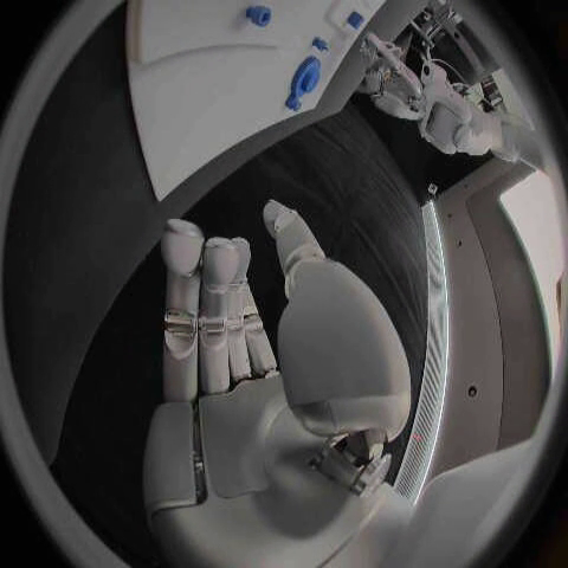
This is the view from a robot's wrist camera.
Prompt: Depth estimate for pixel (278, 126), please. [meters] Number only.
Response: 0.259

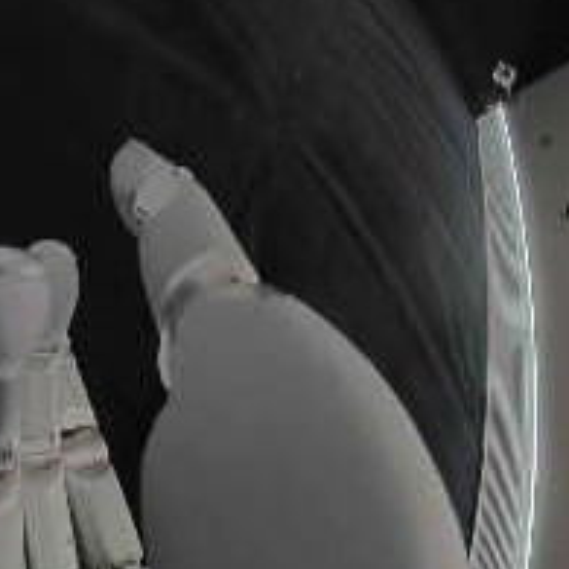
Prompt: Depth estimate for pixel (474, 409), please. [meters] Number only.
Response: 1.558

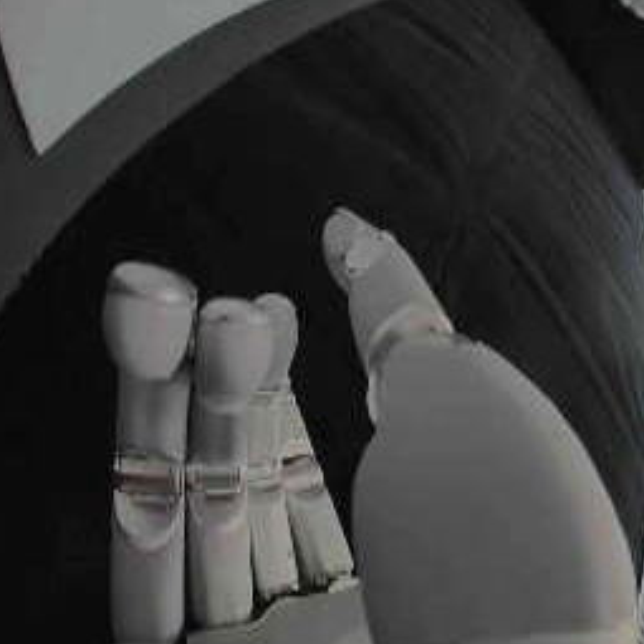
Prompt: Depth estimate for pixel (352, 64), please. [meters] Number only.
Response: 0.946

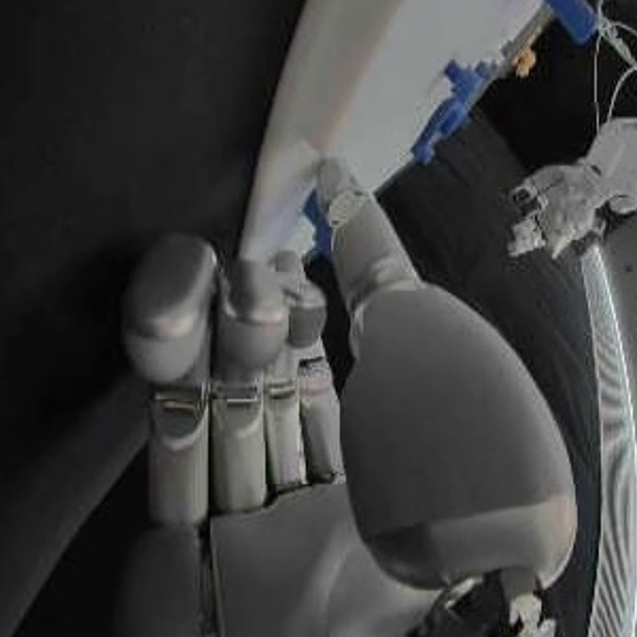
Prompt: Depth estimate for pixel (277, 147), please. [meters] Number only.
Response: 0.072

